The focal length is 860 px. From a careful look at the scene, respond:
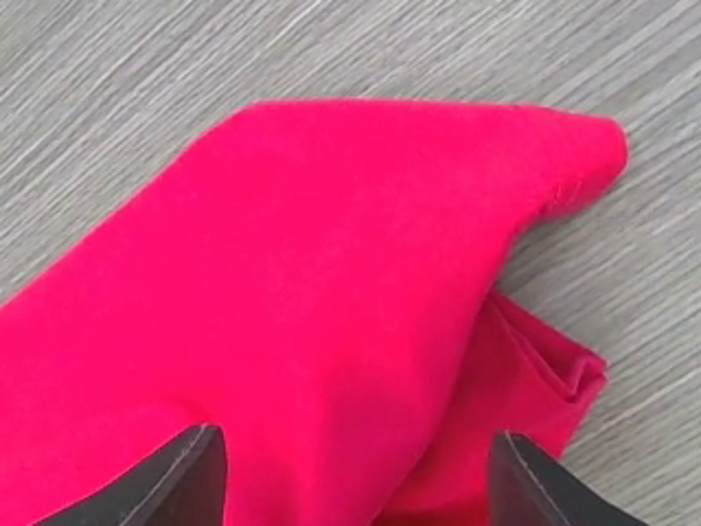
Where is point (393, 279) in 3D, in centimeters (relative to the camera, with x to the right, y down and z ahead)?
(1.1, 0.4, 21.3)

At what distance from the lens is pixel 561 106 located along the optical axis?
0.788ft

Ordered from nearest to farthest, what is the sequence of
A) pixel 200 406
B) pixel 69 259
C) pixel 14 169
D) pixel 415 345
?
1. pixel 415 345
2. pixel 200 406
3. pixel 69 259
4. pixel 14 169

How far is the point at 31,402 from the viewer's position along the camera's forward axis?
27.1cm

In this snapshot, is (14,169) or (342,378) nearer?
(342,378)

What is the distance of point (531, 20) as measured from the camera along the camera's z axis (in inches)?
9.77

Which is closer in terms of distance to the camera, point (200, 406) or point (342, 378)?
point (342, 378)

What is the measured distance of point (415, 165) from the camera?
0.223 m

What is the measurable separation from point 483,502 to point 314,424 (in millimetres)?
50

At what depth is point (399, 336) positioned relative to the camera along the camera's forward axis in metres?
0.208

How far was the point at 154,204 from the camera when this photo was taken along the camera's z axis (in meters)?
0.261

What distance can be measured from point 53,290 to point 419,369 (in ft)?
0.426

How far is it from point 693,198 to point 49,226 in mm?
209

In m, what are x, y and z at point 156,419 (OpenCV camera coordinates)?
(-0.057, 0.046, 0.251)

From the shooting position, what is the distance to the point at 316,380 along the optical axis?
216 millimetres

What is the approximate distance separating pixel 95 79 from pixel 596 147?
0.176 metres

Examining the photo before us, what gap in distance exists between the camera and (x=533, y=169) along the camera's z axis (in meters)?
0.210

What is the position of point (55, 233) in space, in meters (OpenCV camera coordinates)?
(-0.102, -0.010, 0.300)

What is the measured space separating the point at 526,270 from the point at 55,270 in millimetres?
147

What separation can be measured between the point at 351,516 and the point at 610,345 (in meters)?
0.082

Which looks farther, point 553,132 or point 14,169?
point 14,169

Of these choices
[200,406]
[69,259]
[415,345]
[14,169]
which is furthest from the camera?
[14,169]

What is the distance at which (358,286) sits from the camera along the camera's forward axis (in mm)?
218
